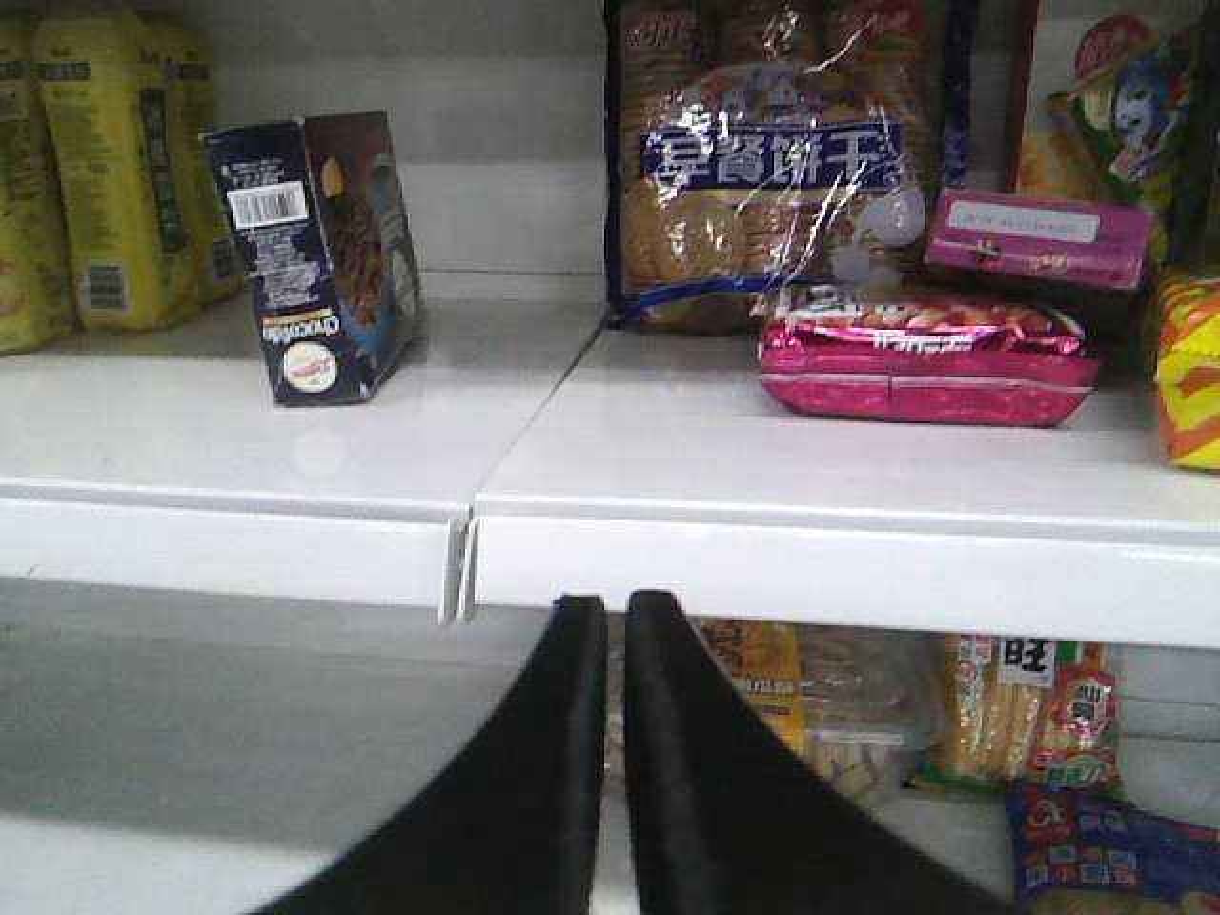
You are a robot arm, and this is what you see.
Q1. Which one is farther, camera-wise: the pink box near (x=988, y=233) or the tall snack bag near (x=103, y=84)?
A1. The tall snack bag is deeper.

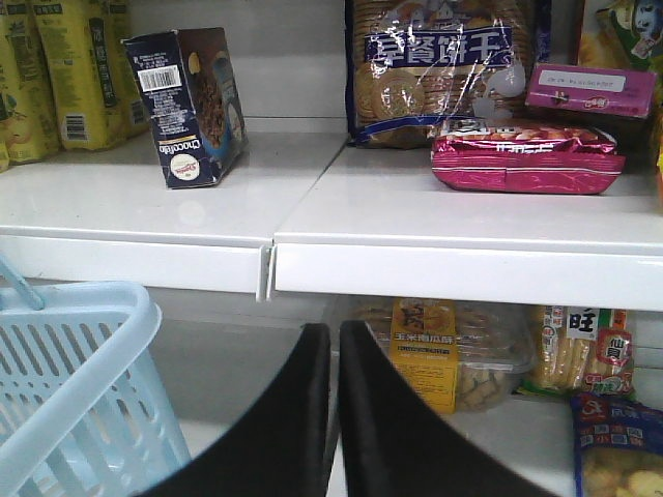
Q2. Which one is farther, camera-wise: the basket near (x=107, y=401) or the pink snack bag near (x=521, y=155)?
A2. The pink snack bag is deeper.

